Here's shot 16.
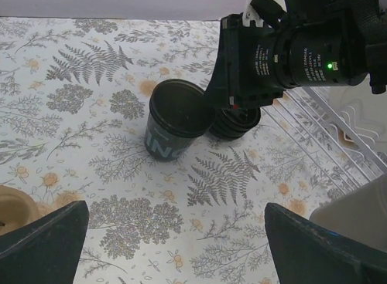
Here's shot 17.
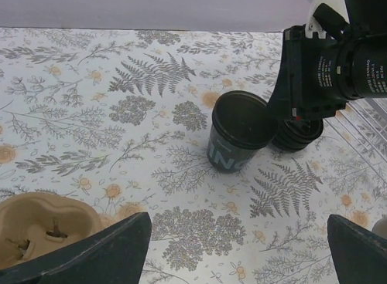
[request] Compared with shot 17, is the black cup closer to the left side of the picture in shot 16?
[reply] yes
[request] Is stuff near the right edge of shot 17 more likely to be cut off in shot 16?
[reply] no
